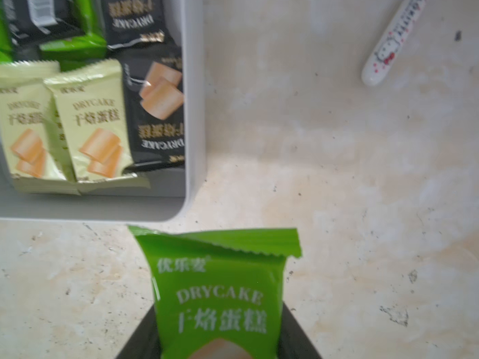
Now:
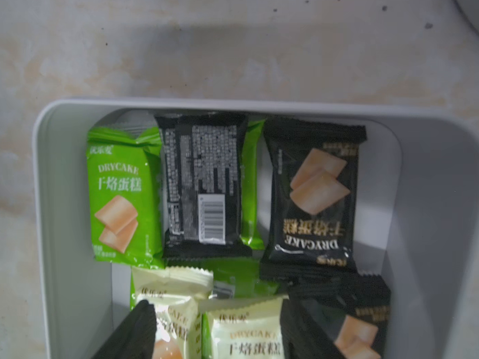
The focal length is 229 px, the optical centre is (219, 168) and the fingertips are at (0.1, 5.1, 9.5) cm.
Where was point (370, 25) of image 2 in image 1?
out of view
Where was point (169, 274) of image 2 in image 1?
[19, 70]
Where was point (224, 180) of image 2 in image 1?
out of view
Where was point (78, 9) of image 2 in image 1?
out of view
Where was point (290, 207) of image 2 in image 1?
out of view
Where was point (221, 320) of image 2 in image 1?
[64, 93]
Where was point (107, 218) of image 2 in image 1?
out of view
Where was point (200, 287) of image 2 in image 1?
[47, 75]
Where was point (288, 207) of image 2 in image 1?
out of view
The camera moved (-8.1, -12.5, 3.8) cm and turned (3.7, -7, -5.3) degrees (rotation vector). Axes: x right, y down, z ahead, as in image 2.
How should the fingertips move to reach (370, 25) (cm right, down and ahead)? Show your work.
Same point in image 1: out of view, so can't triangulate
Depth: about 12.2 cm
Right of the camera: about 8.0 cm
Down from the camera: about -7.1 cm
Offset = (right, down, depth) - fingertips = (8.0, -7.1, 12.2) - (0.1, 5.1, 9.5) = (7.9, -12.2, 2.7) cm
Between the fingers? no
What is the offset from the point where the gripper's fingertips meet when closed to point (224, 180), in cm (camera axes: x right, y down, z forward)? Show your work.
Same point in image 1: out of view, so can't triangulate
Depth: about 12.2 cm
Right of the camera = (x - centre x) * depth / focal length = (224 - 219) * 12.2 / 229 = 0.3 cm
Down from the camera = (y - centre y) * depth / focal length = (180 - 168) * 12.2 / 229 = 0.6 cm
Offset = (right, down, depth) - fingertips = (0.3, 0.6, 12.2) - (0.1, 5.1, 9.5) = (0.2, -4.5, 2.7) cm
Between the fingers? no
